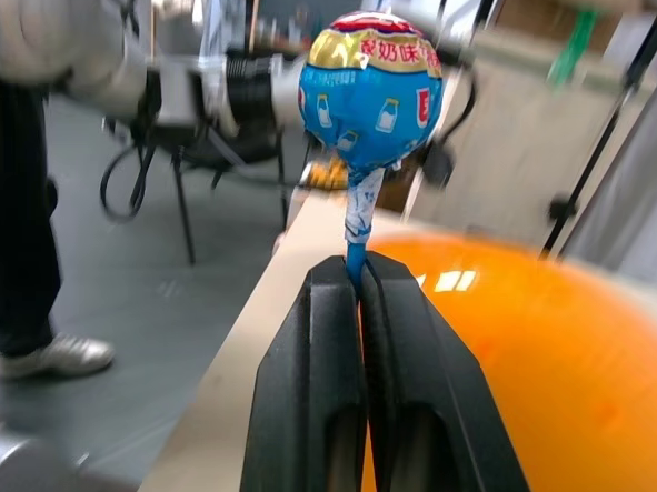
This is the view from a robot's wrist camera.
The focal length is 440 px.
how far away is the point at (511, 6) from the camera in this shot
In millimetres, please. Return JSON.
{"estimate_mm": 881}

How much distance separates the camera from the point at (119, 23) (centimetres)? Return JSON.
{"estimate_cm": 30}

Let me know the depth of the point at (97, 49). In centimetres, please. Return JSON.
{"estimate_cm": 29}

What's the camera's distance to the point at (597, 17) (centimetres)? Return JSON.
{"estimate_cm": 87}

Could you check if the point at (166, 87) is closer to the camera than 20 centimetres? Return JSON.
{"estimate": false}

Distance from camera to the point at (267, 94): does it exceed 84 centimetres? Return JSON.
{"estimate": false}

